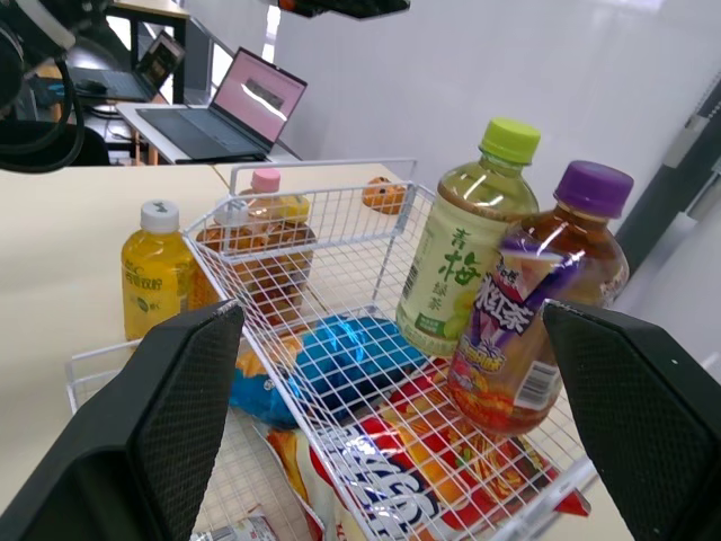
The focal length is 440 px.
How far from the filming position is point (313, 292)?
0.55 meters

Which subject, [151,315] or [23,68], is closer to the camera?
[23,68]

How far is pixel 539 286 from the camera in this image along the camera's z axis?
209mm

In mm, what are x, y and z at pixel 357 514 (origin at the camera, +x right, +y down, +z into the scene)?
(-2, 102, 185)

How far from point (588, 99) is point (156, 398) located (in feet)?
2.81

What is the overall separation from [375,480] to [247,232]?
24.5 cm

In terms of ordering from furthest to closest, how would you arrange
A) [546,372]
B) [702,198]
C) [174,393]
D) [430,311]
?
[702,198] → [430,311] → [546,372] → [174,393]

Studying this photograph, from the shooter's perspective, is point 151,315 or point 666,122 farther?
point 666,122

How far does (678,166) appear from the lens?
0.65 m

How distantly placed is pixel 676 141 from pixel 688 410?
752 millimetres

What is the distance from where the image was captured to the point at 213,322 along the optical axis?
8.3 cm

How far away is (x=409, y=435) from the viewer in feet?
1.03

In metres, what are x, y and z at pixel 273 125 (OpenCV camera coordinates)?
(-0.246, -0.399, 1.202)

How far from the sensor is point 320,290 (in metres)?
0.56

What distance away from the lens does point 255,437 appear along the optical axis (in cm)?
37.1

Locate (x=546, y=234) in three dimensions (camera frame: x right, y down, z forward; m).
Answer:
(0.087, -0.018, 0.208)

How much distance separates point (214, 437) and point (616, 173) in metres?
0.20

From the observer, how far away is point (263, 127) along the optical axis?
3.998ft

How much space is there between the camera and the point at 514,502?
0.974 feet

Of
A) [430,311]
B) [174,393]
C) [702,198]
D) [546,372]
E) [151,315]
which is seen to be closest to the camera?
[174,393]

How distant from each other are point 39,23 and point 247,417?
32.4cm

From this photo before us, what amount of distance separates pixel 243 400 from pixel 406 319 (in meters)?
0.15

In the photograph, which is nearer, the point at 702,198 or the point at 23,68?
the point at 23,68
